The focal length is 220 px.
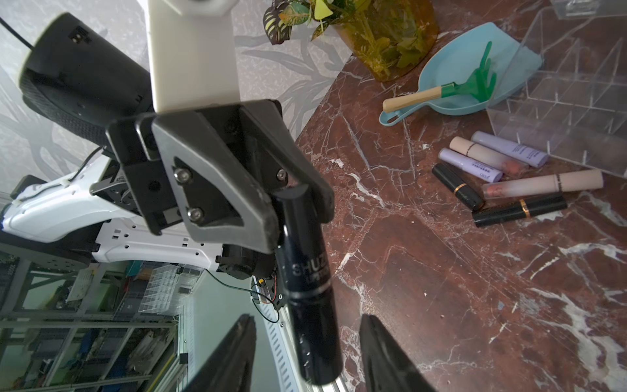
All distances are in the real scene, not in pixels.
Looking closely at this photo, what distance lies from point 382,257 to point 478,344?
5.82 inches

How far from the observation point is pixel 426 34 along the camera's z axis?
42.6cm

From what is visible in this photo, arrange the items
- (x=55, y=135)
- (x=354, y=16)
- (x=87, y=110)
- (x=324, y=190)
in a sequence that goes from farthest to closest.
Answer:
(x=55, y=135) > (x=354, y=16) > (x=87, y=110) > (x=324, y=190)

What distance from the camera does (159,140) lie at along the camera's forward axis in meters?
0.103

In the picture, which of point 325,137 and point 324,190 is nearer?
point 324,190

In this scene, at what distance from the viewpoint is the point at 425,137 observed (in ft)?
1.239

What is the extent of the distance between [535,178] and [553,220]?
1.81 inches

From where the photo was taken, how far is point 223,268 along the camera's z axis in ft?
1.453

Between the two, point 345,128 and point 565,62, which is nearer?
point 565,62

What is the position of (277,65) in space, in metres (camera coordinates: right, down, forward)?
(-0.080, -0.350, 0.629)

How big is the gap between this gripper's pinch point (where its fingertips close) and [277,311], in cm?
43.7

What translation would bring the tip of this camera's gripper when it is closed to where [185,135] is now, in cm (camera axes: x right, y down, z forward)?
(-5.3, -7.6, 0.2)

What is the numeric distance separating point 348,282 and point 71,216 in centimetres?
39.2

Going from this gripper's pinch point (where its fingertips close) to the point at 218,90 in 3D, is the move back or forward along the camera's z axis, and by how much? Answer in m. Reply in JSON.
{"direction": "forward", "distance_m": 0.029}

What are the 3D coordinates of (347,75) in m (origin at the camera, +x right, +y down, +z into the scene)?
(0.113, -0.309, 0.602)

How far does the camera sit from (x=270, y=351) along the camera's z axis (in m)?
0.465

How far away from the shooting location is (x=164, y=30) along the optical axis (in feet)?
0.329

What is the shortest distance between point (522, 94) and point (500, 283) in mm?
236

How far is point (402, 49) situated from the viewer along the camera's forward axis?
16.76 inches

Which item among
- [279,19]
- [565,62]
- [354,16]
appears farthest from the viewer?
[279,19]

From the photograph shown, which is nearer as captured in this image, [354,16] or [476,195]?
[476,195]

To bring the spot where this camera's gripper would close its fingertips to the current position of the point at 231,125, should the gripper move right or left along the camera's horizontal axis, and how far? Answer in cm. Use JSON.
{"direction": "left", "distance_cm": 4.4}

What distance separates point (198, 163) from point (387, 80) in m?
0.501

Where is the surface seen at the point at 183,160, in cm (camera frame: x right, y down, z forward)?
(-5.5, -1.5, 9.9)

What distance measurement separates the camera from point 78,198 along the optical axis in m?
0.235

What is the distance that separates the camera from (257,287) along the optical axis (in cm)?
56.2

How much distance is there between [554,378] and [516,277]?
8.4cm
